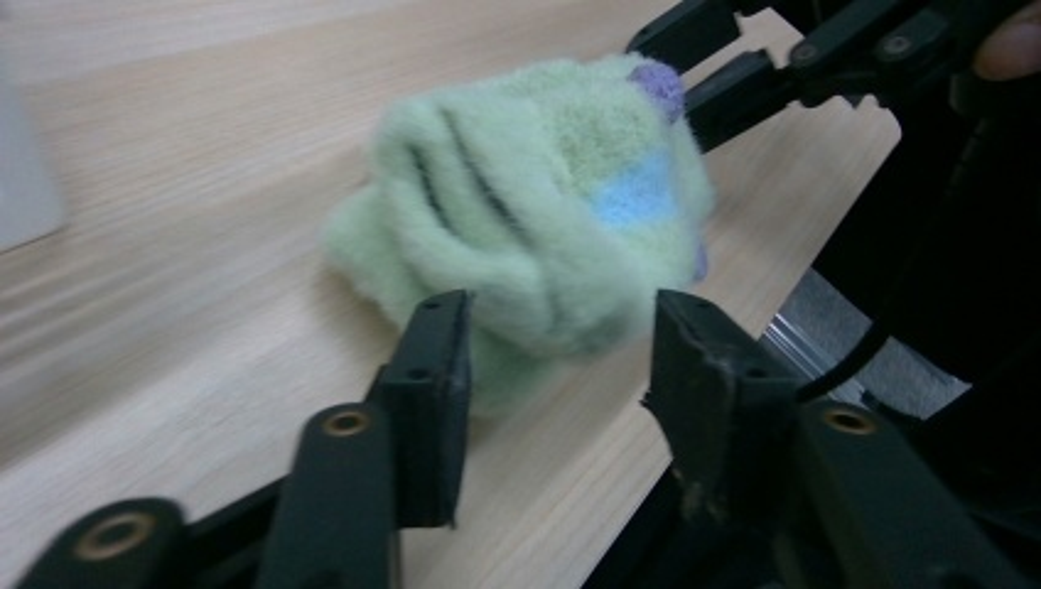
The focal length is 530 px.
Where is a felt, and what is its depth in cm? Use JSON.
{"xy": [534, 202], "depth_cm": 11.7}
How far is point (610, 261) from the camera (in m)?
0.12
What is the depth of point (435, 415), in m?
0.07
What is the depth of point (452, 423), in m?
0.08
